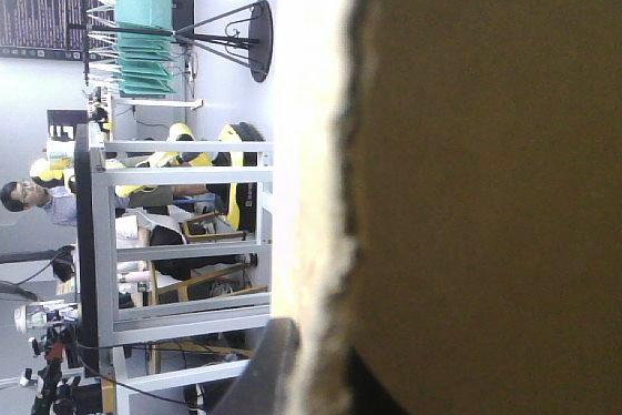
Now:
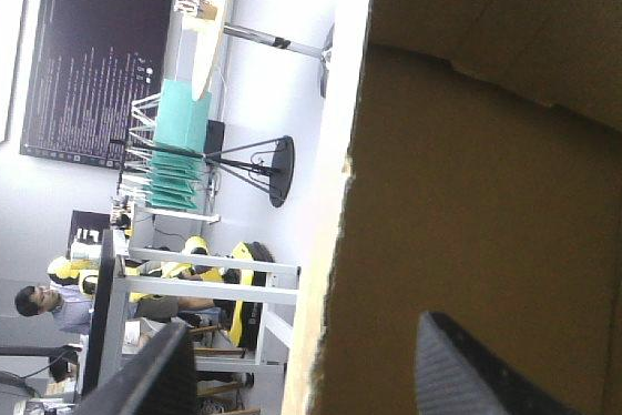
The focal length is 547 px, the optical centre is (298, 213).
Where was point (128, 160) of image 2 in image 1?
[92, 46]
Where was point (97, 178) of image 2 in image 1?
[65, 72]
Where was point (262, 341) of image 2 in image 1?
[261, 221]
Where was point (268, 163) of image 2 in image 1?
[245, 34]
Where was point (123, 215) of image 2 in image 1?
[99, 109]
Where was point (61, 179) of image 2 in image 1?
[28, 77]
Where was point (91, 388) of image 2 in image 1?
[90, 288]
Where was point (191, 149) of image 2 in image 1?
[158, 26]
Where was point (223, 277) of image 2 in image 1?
[213, 162]
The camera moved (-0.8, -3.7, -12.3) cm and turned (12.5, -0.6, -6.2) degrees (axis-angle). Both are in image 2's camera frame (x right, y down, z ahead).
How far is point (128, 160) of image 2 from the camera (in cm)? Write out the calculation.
Match in image 1: (92, 46)
Lens distortion: small
Corrected for the turn = (92, 46) rotated by (-12.5, 0.6, 6.2) degrees = (120, 151)
Parallax in y = 151 − 160 = -9 px, too small to triangulate
Estimated depth ≈ 348.5 cm
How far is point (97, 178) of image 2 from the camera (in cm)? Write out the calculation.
Match in image 1: (65, 72)
Lens distortion: small
Corrected for the turn = (65, 72) rotated by (-12.5, 0.6, 6.2) degrees = (89, 172)
Parallax in x = 89 − 97 = -8 px, too small to triangulate
Estimated depth ≈ 516.0 cm
